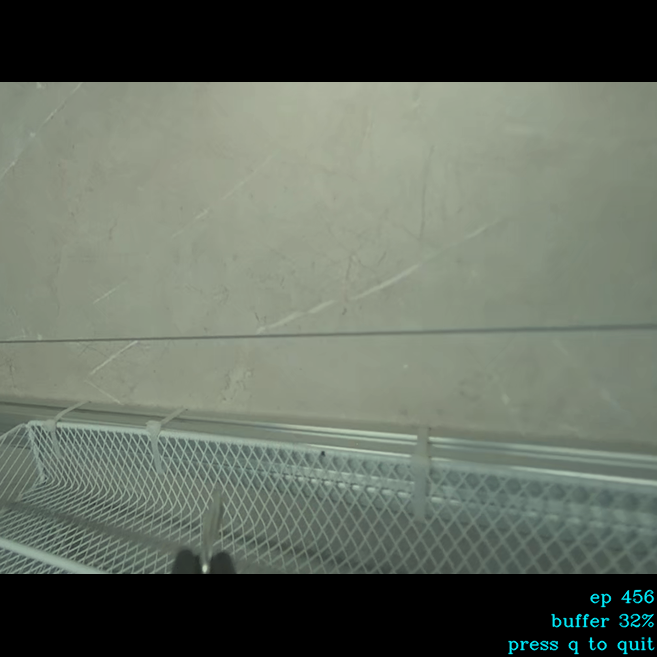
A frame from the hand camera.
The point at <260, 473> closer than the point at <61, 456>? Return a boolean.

True

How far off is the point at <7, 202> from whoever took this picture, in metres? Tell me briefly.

Depth: 0.294 meters.

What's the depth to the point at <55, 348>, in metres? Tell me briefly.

Approximately 0.308 meters.

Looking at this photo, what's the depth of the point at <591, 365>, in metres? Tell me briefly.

It's roughly 0.218 meters from the lens.

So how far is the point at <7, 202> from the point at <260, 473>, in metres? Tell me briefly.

My estimate is 0.276 meters.

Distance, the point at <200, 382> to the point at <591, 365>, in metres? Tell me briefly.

0.198 meters

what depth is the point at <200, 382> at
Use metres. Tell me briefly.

Roughly 0.276 meters.

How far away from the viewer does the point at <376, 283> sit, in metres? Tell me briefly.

About 0.233 meters.

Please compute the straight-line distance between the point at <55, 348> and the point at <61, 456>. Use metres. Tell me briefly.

~0.079 meters

